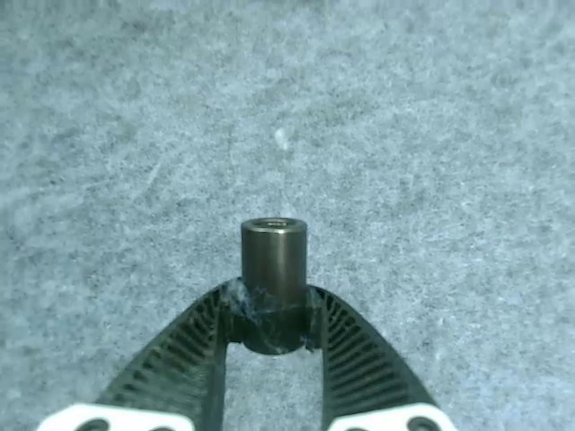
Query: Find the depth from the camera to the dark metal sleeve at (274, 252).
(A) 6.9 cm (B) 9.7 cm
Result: (B) 9.7 cm
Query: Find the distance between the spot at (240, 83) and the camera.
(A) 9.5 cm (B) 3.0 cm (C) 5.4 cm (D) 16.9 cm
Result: (D) 16.9 cm
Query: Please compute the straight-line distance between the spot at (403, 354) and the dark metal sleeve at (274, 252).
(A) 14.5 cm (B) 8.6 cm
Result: (B) 8.6 cm
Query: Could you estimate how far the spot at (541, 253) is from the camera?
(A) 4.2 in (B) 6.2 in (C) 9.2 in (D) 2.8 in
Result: (B) 6.2 in
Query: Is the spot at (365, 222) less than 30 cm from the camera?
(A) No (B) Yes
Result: (B) Yes
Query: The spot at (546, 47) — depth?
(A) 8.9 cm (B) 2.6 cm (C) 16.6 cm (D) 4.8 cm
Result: (C) 16.6 cm
